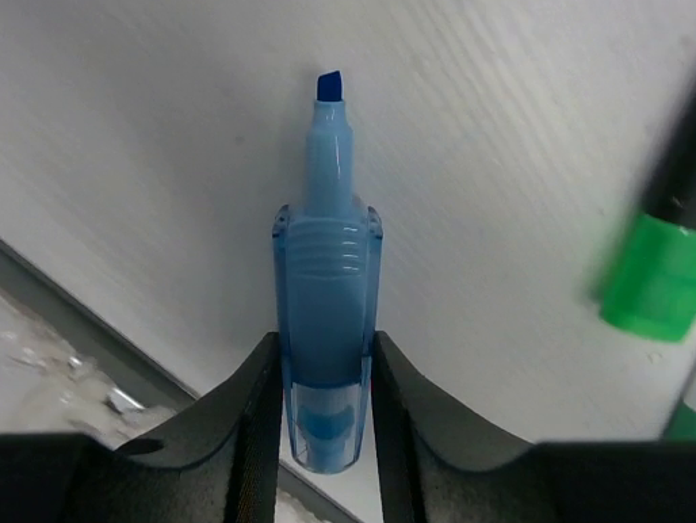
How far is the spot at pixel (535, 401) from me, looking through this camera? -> 17.2 cm
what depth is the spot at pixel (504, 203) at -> 14.1 cm
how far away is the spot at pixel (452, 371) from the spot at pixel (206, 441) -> 10.5 cm
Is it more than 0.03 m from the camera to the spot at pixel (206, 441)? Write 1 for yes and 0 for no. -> 1
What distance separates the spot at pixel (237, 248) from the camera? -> 13.8 cm
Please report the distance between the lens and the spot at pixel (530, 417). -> 17.5 cm
